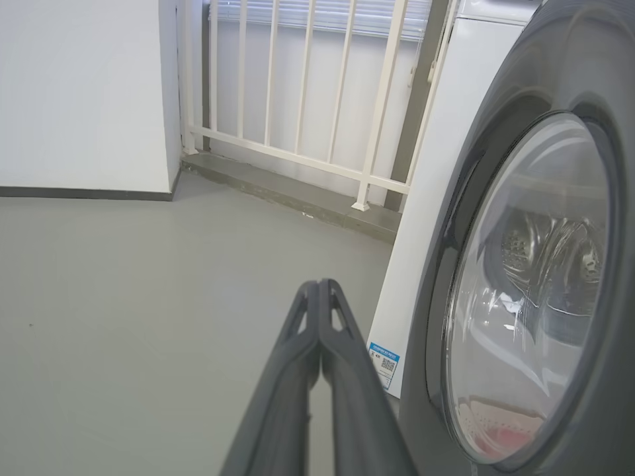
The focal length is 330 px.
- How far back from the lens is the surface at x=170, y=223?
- 117.2 centimeters
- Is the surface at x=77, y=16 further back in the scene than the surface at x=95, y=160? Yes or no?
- no
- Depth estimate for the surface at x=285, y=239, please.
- 118.1 centimeters
